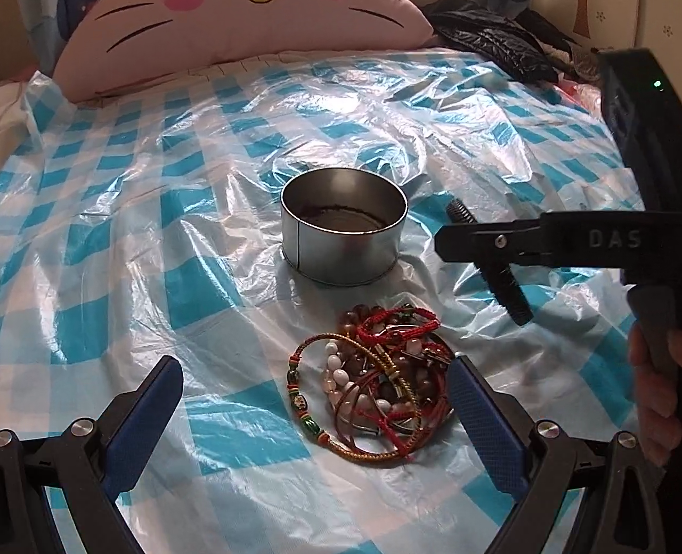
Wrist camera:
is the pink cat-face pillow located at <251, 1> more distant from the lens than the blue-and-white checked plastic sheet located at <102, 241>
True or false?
true
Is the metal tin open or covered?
The metal tin is open at the top.
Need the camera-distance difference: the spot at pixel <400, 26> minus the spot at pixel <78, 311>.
The spot at pixel <400, 26> is 21.1 in farther back.
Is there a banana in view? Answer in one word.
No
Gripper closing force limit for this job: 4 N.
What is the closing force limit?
4 N
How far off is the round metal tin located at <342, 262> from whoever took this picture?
I'd say 9.1 in.
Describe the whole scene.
A round metal tin sits on a shiny blue-and-white checked plastic sheet, with a pile of beaded and corded bracelets in front of it. A dark, rod-like object lies to the right, partly hidden by a black device held in a hand. A large pink pillow with a cat-like face is at the back, and gripper jaws show at the bottom.
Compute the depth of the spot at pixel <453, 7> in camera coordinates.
It's about 33.0 in away.
